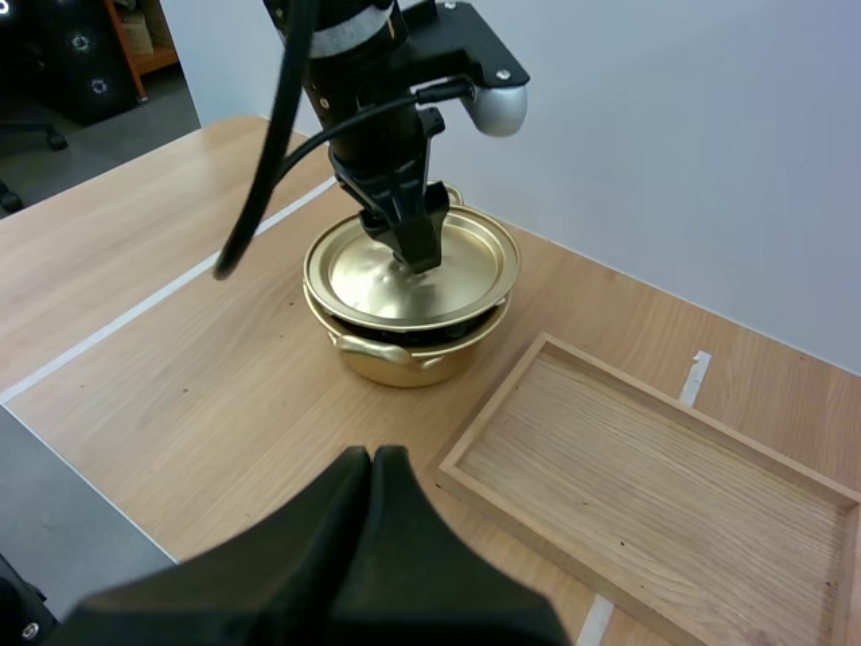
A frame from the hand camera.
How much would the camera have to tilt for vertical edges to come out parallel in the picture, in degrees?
47

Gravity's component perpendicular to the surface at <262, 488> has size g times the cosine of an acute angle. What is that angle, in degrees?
0

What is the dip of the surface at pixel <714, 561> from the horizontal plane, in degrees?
1

